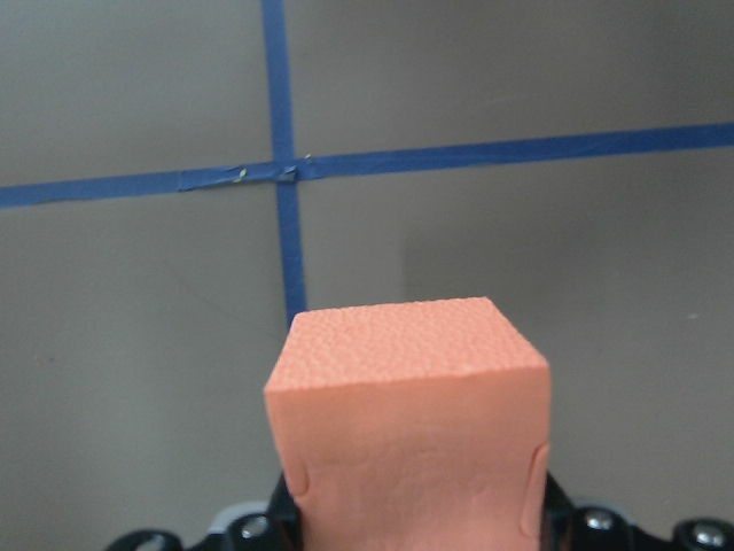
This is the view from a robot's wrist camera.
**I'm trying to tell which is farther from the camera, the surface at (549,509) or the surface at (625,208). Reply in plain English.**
The more distant is the surface at (625,208).

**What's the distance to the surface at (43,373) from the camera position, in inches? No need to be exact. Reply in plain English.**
Around 10 inches.

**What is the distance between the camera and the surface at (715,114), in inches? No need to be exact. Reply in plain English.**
9 inches.

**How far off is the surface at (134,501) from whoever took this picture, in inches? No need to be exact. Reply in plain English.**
Its depth is about 10 inches.

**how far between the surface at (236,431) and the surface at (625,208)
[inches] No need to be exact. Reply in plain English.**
approx 8 inches

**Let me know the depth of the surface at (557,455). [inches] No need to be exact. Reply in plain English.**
About 10 inches from the camera.

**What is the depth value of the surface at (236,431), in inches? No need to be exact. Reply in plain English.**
That's 10 inches.

